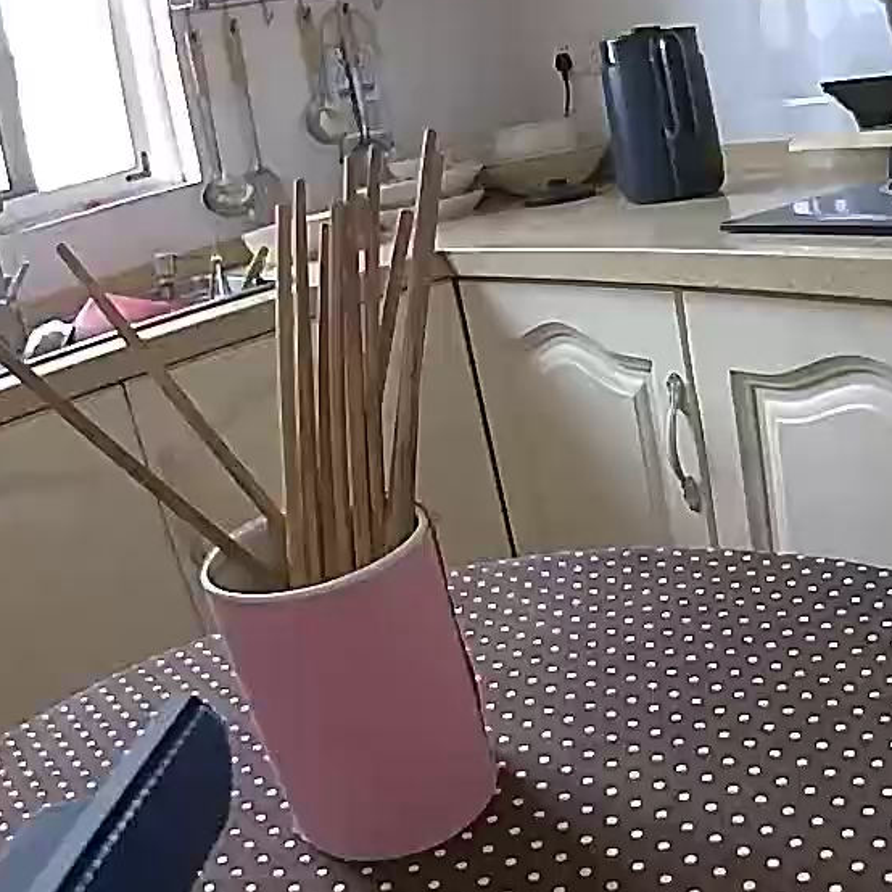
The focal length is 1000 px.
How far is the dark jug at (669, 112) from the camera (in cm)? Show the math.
Actual span ≈ 13.9 cm
Opposite edges: (608, 121), (712, 106)
Span in the image = √((712 - 608)² + (121 - 106)²) = 105 px
Distance = focal length · actual span / span in the image = 1000 · 13.9 / 105 = 132.4 cm
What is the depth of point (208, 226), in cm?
157.8
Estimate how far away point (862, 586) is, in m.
0.450
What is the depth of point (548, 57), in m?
1.859
